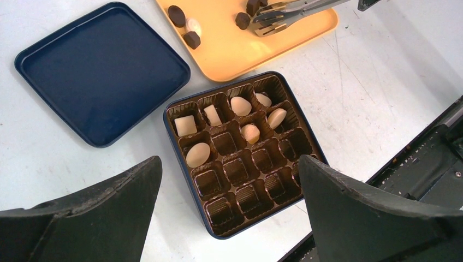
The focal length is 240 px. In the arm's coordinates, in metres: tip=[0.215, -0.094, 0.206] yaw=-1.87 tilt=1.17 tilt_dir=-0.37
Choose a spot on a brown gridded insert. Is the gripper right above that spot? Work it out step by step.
Brown gridded insert: at (246, 184)
Where the gripper would land: (207, 181)
Error right in the picture ≈ 0.052 m
Error up in the picture ≈ -0.004 m
Picture right, in the arm's axes = (cos(yaw), sin(yaw)) = (cos(-1.87), sin(-1.87)) = (-0.295, -0.956)
Picture up, in the arm's axes = (-sin(yaw), cos(yaw)) = (0.956, -0.295)
Move = error right × picture right + error up × picture up = 0.052 × (-0.295, -0.956) + (-0.004) × (0.956, -0.295) = (-0.019, -0.049) m
Target = tip + move = (0.215, -0.094) + (-0.019, -0.049) = (0.196, -0.143) m
Length of the move = √((-0.019)² + (-0.049)²) = 0.053 m
Lined up (within 0.02 m)? 0.053 ≥ 0.02, so no
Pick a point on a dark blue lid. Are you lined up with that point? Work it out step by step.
Dark blue lid: at (103, 70)
Where the gripper would land: (207, 181)
Error right in the picture ≈ -0.161 m
Error up in the picture ≈ 0.164 m
Picture right, in the arm's axes = (cos(yaw), sin(yaw)) = (cos(-1.87), sin(-1.87)) = (-0.295, -0.956)
Picture up, in the arm's axes = (-sin(yaw), cos(yaw)) = (0.956, -0.295)
Move = error right × picture right + error up × picture up = -0.161 × (-0.295, -0.956) + 0.164 × (0.956, -0.295) = (0.204, 0.106) m
Target = tip + move = (0.215, -0.094) + (0.204, 0.106) = (0.419, 0.012) m
Length of the move = √(0.204² + 0.106²) = 0.230 m
Lined up (within 0.02 m)? 0.230 ≥ 0.02, so no
